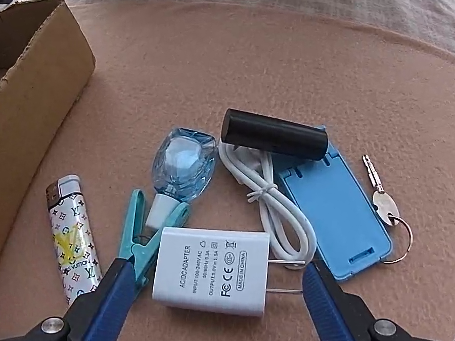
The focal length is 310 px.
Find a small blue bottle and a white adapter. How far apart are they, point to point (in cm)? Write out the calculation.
Small blue bottle: at (184, 163), depth ≈ 15.3 cm
White adapter: at (206, 269), depth ≈ 12.2 cm
Gap in the image plane ≈ 4.6 cm
Depth gap = 15.3 − 12.2 = 3.1 cm
Total distance = √(gap in the image plane² + depth gap²) = √(4.6² + 3.1²) = 5.5 cm
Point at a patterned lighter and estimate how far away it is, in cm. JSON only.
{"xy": [80, 271], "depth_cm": 13.9}
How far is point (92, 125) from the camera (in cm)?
19.2
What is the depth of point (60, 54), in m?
0.17
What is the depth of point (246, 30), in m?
0.22
